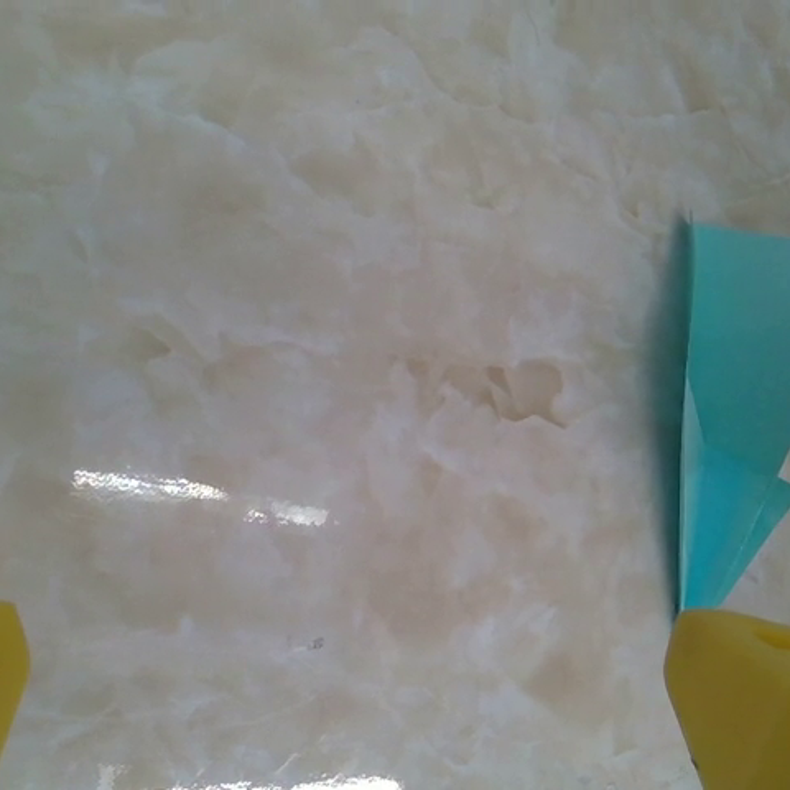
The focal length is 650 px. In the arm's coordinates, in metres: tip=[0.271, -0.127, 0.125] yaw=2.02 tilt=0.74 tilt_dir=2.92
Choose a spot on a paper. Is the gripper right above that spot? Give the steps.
Paper: pixel (774, 303)
Where the gripper would land: (157, 548)
Gap right in the image: about 0.300 m
Gap up in the image: about 0.109 m
Image right, in the arm's axes = (cos(yaw), sin(yaw)) = (cos(2.02), sin(2.02)) = (-0.434, 0.901)
Image up, in the arm's axes = (-sin(yaw), cos(yaw)) = (-0.901, -0.434)
Move = gap right * image right + gap up * image up = 0.300 * (-0.434, 0.901) + 0.109 * (-0.901, -0.434) = (-0.228, 0.223) m
Goal = tip + move = (0.271, -0.127) + (-0.228, 0.223) = (0.043, 0.096) m
Distance to move = sqrt((-0.228)^2 + 0.223^2) = 0.319 m
Lined up (within 0.02 m)? 0.319 >= 0.02, so no
